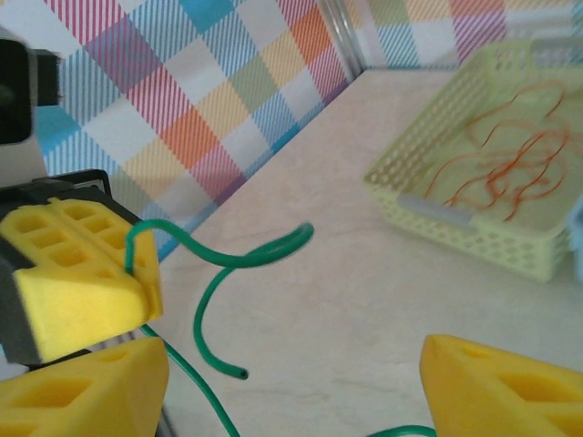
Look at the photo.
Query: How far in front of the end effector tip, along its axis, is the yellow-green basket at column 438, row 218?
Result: 240 mm
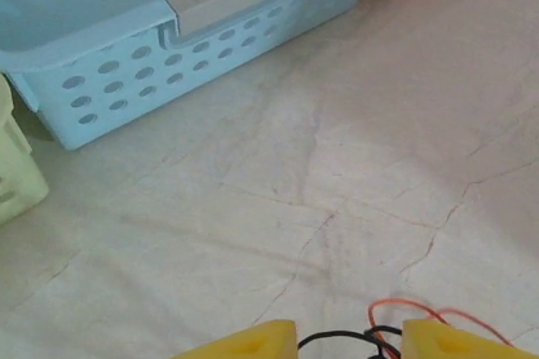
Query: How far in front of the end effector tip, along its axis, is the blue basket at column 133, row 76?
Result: 148 mm
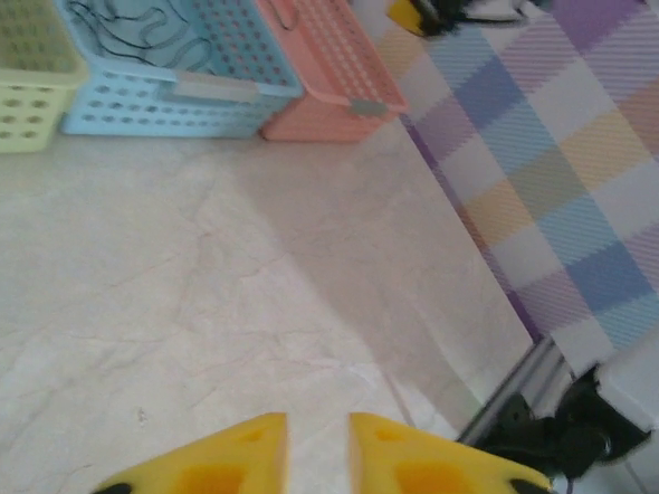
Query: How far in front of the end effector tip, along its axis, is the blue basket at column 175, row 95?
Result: 292 mm
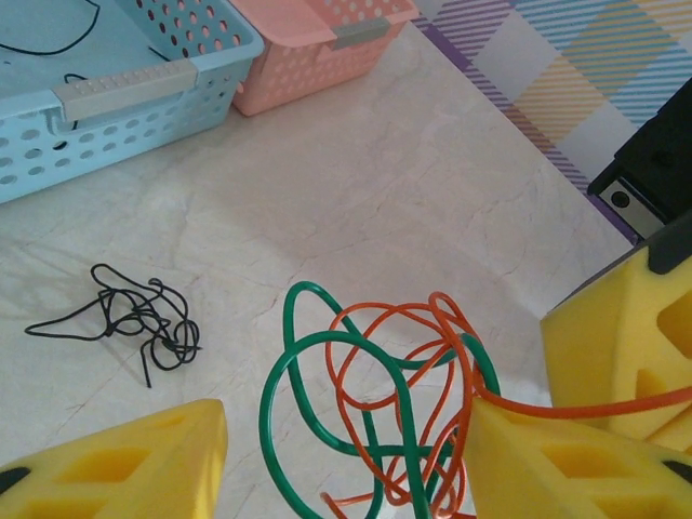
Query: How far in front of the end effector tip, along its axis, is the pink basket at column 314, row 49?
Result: 309 mm
